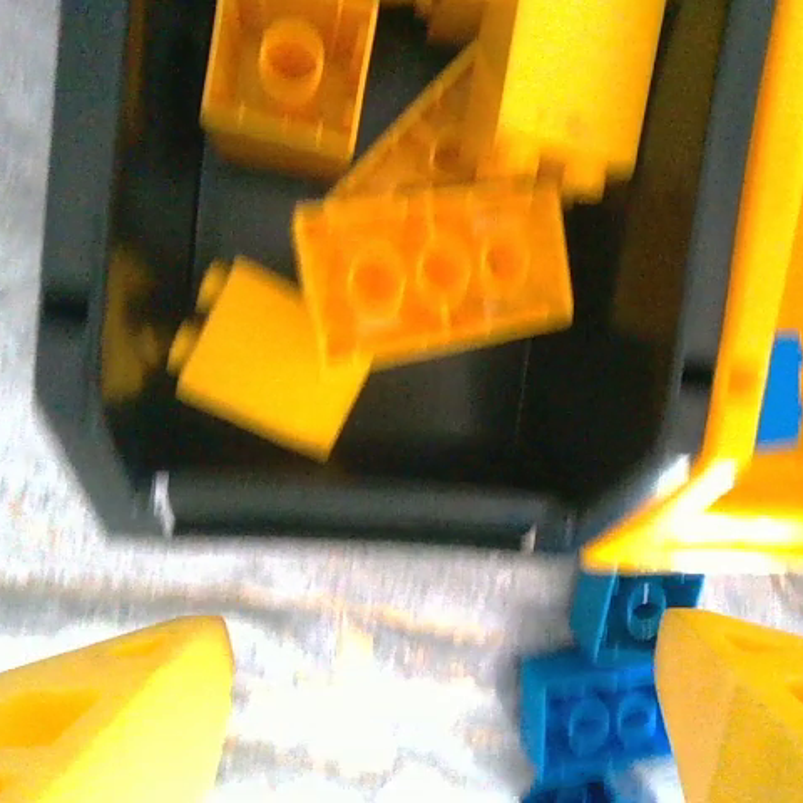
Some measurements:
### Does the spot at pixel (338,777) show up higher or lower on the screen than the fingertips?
lower

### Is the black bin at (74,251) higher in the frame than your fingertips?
yes

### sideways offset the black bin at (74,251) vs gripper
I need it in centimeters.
6 centimetres to the left

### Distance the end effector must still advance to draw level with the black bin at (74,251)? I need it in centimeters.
3 centimetres

